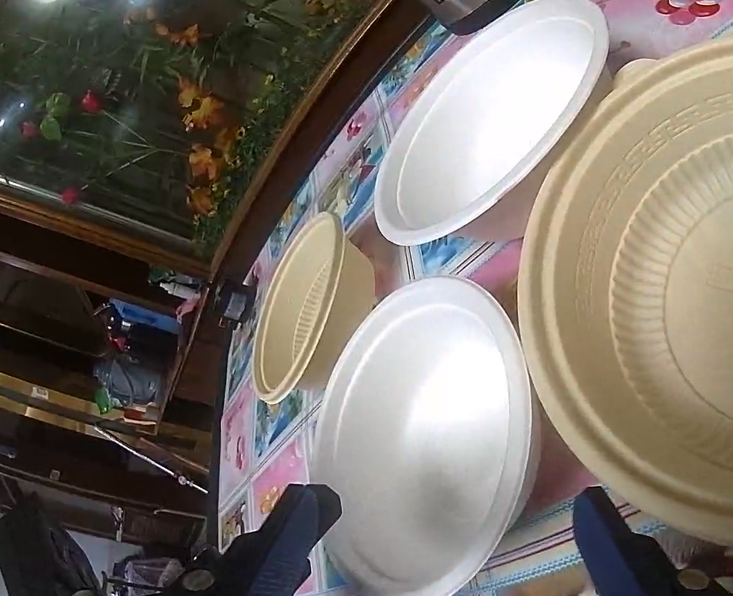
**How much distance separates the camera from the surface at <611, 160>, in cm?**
12.7 cm.

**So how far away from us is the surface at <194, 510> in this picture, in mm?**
3345 mm.

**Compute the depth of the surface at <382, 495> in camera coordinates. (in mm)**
194 mm.

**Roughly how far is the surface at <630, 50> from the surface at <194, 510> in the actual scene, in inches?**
160.6 in.

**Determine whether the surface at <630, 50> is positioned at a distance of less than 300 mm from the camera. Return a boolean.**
True

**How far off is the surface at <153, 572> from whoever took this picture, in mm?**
2657 mm.

